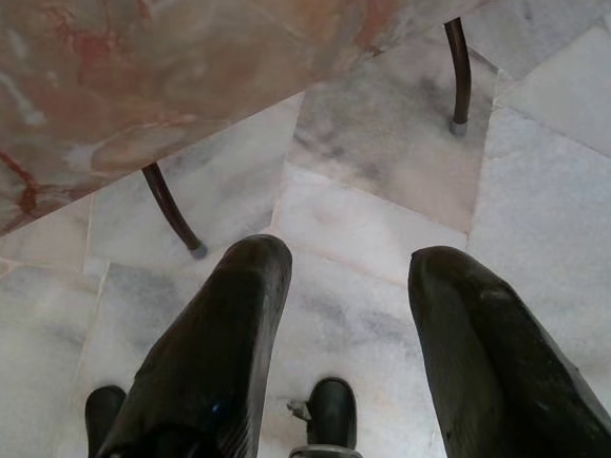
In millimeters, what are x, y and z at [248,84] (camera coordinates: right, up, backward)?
(-58, 147, -430)

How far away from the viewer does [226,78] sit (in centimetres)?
40.7

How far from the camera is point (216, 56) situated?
37.6 centimetres

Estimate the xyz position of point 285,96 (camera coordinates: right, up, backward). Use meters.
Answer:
(-0.023, 0.150, -0.477)

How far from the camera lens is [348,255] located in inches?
26.55

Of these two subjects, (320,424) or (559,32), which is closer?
(320,424)

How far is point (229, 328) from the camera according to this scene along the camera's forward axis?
2.50 inches

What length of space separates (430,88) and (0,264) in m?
0.795

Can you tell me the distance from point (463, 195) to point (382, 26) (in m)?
0.340

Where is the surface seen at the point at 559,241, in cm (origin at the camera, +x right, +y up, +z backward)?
(40.8, -1.9, -66.4)

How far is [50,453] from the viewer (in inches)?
25.51

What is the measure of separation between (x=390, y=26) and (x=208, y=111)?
0.704 ft

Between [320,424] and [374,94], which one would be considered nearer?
[320,424]

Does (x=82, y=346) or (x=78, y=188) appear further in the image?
(x=82, y=346)

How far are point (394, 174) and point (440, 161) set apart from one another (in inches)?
3.18

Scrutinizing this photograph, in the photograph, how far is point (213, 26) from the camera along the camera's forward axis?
34.5 cm

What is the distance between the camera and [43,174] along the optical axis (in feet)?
1.362

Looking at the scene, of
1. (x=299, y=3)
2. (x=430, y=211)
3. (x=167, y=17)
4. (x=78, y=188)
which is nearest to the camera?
(x=167, y=17)

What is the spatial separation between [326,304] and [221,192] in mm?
256

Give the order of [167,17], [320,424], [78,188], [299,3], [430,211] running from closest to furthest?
[167,17], [299,3], [78,188], [320,424], [430,211]

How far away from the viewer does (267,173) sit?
71.2 cm

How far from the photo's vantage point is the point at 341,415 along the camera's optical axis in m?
0.607

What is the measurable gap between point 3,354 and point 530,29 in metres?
1.054
